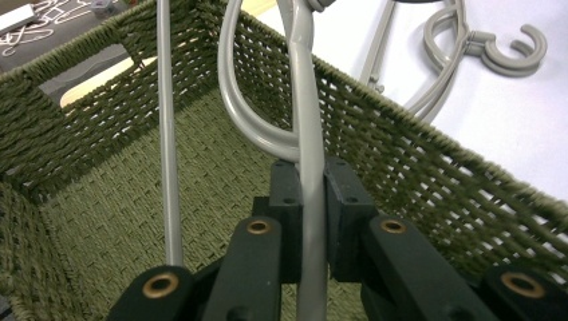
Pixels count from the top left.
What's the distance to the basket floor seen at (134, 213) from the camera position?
I'd estimate 282 mm.
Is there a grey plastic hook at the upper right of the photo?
Yes, there is.
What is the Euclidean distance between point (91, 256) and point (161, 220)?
~67 mm
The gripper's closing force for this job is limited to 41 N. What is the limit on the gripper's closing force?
The closing force is limited to 41 N.
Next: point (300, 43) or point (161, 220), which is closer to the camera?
It looks like point (300, 43) is nearer.
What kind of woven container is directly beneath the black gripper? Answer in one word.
Basket
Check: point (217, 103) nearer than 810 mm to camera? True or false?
true
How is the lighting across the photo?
The white surface at the upper right is bright, while the inside of the woven container is darker.
